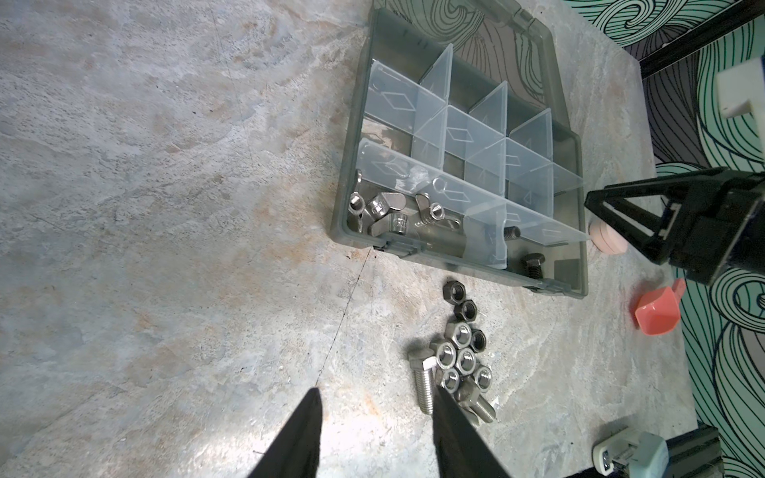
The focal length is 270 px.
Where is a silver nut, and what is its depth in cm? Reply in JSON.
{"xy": [444, 349], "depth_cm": 26.3}
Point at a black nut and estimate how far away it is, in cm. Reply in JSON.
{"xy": [455, 294], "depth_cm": 28.2}
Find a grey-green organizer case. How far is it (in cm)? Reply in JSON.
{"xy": [397, 45], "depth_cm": 26.4}
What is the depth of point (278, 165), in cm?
22.5
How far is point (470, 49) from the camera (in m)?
0.355
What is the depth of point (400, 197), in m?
0.252
